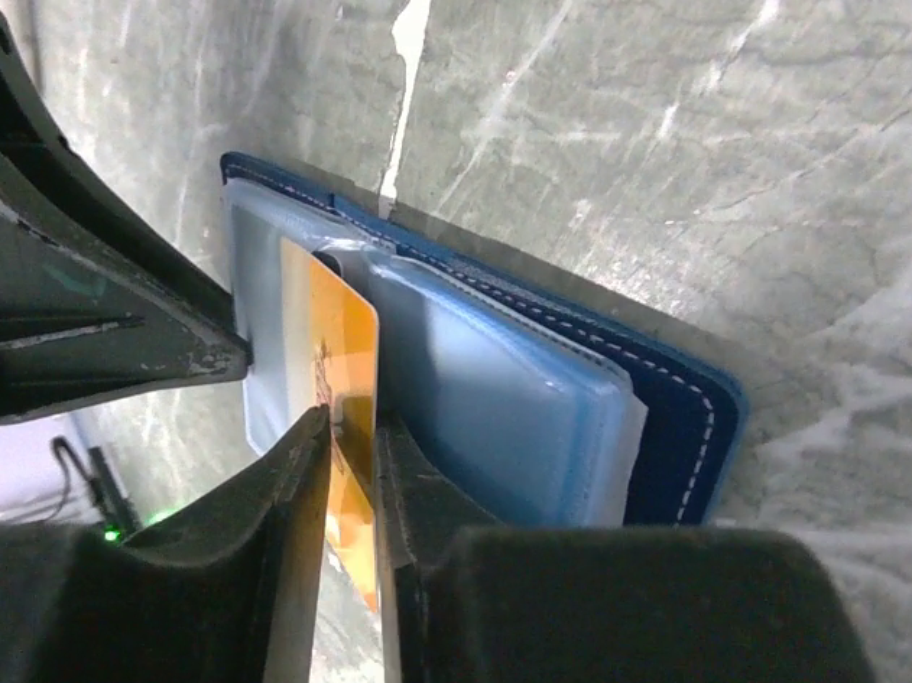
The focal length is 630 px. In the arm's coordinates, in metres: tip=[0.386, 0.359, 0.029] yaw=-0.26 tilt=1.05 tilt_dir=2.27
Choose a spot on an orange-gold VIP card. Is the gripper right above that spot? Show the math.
Orange-gold VIP card: pixel (327, 311)
Spot straight below the gripper: (400, 407)
Error right in the image ≈ -0.005 m
Error up in the image ≈ 0.027 m
Image right, in the arm's axes = (cos(yaw), sin(yaw)) = (cos(-0.26), sin(-0.26)) = (0.966, -0.257)
Image up, in the arm's axes = (-sin(yaw), cos(yaw)) = (0.257, 0.966)
Move = error right · image right + error up · image up = -0.005 · (0.966, -0.257) + 0.027 · (0.257, 0.966) = (0.002, 0.027) m
Target = tip + move = (0.386, 0.359) + (0.002, 0.027) = (0.388, 0.386) m
Length of the move = √(0.002² + 0.027²) = 0.027 m
Lined up (within 0.02 m)? 0.027 ≥ 0.02, so no
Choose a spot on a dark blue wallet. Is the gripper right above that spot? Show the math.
Dark blue wallet: pixel (690, 393)
Spot straight below the gripper: (400, 407)
Error right in the image ≈ 0.073 m
Error up in the image ≈ 0.032 m
Image right, in the arm's axes = (cos(yaw), sin(yaw)) = (cos(-0.26), sin(-0.26)) = (0.966, -0.257)
Image up, in the arm's axes = (-sin(yaw), cos(yaw)) = (0.257, 0.966)
Move = error right · image right + error up · image up = 0.073 · (0.966, -0.257) + 0.032 · (0.257, 0.966) = (0.079, 0.012) m
Target = tip + move = (0.386, 0.359) + (0.079, 0.012) = (0.465, 0.371) m
Length of the move = √(0.079² + 0.012²) = 0.080 m
Lined up (within 0.02 m)? 0.080 ≥ 0.02, so no
